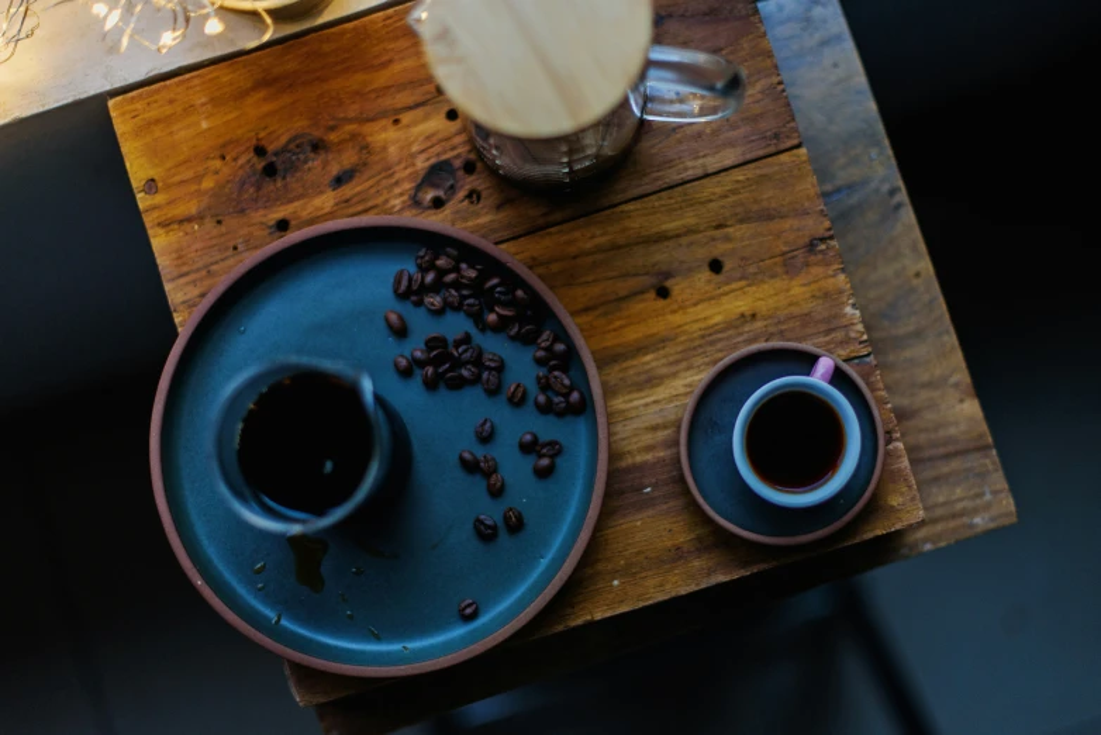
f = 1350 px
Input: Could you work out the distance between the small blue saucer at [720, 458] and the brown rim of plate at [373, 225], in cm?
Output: My estimate is 24.4 cm.
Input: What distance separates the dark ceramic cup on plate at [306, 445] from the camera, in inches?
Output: Approximately 29.1 in.
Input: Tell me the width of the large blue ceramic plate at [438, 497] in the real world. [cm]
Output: Just about 26.5 cm.
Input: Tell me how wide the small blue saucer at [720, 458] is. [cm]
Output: I'd put it at 11.9 cm.
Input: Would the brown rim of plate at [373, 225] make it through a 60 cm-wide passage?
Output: Yes.
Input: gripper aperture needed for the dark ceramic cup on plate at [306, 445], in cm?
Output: Somewhere near 9.3 cm.
